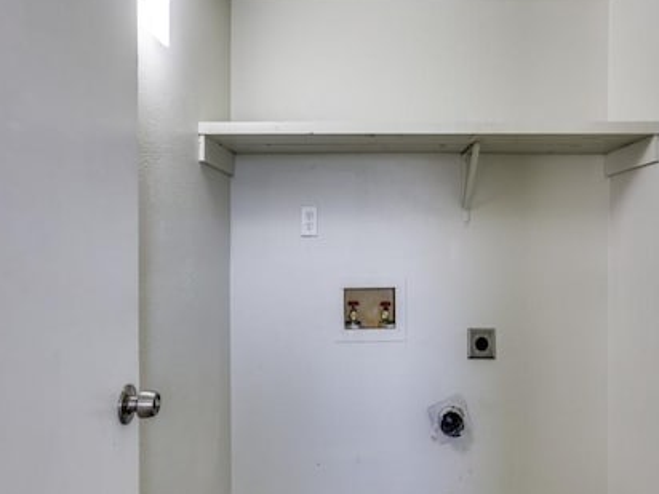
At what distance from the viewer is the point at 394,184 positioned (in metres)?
1.84

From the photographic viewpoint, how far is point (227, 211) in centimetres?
188

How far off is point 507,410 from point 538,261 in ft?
1.97

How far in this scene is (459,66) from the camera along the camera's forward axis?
182cm

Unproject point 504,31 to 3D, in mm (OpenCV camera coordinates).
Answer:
(699, -855, 1792)

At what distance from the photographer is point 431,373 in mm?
1836

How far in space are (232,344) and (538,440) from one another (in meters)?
1.27

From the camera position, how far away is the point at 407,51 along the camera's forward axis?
1.83 m

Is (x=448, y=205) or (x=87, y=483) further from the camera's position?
(x=448, y=205)

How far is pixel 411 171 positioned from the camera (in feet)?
6.01

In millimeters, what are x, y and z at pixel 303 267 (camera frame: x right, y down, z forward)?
(-94, 82, 1895)

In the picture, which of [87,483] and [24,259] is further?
[87,483]

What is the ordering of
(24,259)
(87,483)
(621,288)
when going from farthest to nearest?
(621,288), (87,483), (24,259)

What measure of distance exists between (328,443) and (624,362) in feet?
3.86

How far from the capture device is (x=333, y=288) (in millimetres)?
1885

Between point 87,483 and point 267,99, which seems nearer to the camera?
point 87,483

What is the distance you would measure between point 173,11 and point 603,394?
201 cm

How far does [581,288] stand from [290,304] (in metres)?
1.16

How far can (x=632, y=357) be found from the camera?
5.19 ft

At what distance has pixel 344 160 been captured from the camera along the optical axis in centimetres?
186

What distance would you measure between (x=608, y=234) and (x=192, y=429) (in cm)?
166

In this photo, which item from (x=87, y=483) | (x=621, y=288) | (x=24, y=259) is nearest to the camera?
(x=24, y=259)

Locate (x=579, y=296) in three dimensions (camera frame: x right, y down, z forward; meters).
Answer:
(1.00, 0.20, 1.77)
